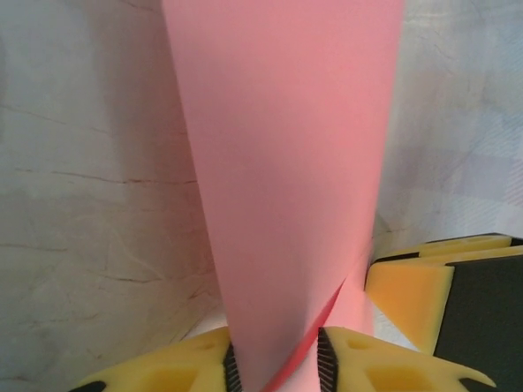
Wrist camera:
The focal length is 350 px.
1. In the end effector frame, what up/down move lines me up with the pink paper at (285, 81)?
up by 2.5in
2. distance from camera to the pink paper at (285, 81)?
3.4in
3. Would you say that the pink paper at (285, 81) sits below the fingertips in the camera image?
no
